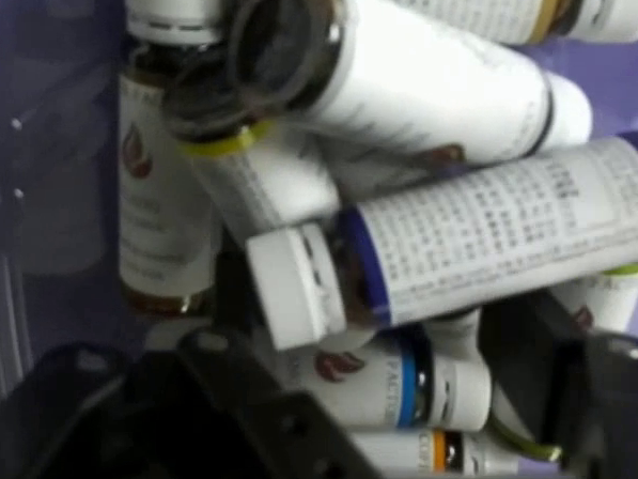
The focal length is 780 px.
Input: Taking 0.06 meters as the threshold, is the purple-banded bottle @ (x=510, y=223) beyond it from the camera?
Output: Yes
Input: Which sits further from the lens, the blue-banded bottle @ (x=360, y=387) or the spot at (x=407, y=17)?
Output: blue-banded bottle @ (x=360, y=387)
